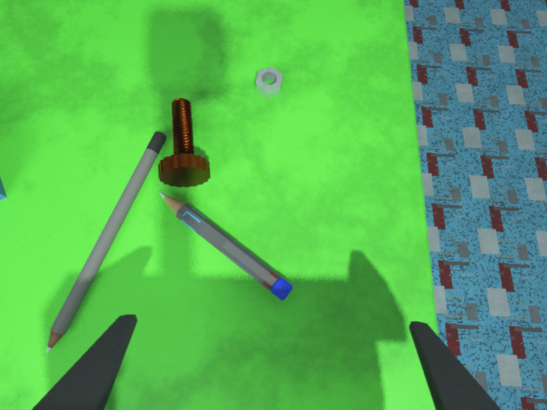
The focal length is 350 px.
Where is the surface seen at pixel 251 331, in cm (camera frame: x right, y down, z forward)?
(-1.2, 6.7, 18.7)

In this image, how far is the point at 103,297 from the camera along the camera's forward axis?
7.54 inches

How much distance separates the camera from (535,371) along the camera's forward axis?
92.5cm

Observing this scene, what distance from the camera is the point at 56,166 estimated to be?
0.710 ft

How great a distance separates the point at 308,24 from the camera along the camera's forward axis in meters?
0.26

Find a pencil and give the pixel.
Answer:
[230,248]

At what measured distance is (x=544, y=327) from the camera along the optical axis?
961 mm

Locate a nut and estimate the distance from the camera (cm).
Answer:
(268,76), 23.5 cm

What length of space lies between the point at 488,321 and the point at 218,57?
1.04 metres

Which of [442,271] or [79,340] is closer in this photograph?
[79,340]

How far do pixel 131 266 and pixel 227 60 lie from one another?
0.495 ft

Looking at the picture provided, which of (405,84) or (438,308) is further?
(438,308)

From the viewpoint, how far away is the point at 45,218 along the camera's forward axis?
0.21 m

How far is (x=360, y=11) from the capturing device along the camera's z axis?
0.26 m

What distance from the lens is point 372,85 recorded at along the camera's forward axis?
0.24 meters

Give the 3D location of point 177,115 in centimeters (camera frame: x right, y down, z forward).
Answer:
(-5.6, -5.2, 20.6)

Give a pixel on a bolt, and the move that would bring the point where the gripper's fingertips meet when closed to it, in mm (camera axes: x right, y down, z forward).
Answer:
(183, 164), offset (-48, -65, 54)

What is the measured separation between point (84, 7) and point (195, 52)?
94 mm

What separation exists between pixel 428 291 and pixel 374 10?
0.666 feet

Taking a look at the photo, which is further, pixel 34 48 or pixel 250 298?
pixel 34 48

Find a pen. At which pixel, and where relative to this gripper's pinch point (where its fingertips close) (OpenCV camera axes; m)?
[105,241], offset (-0.092, -0.024, 0.061)
